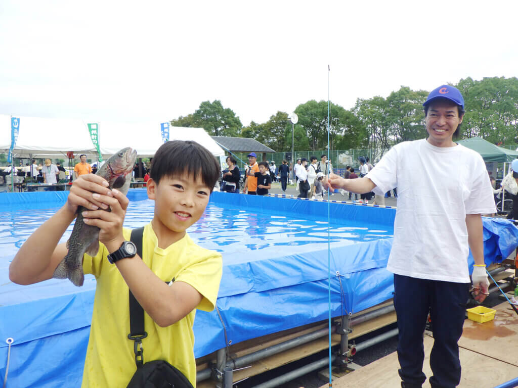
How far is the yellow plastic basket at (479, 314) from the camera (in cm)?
399.8
